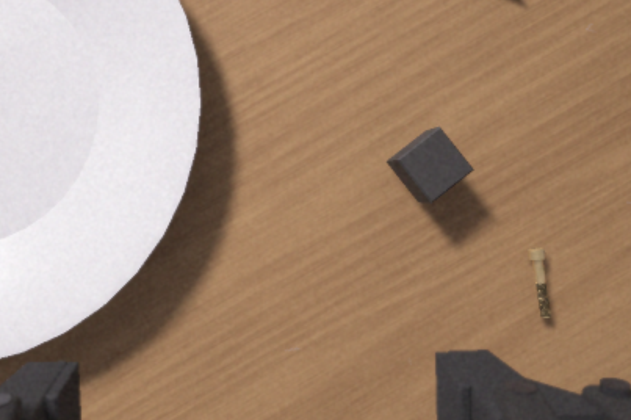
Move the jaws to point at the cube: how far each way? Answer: Right: 2.5 inches; up: 1.4 inches.
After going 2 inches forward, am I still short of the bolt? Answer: Yes.
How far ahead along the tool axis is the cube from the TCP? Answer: Around 4.3 inches.
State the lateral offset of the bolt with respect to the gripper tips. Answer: Right: 4.2 inches.
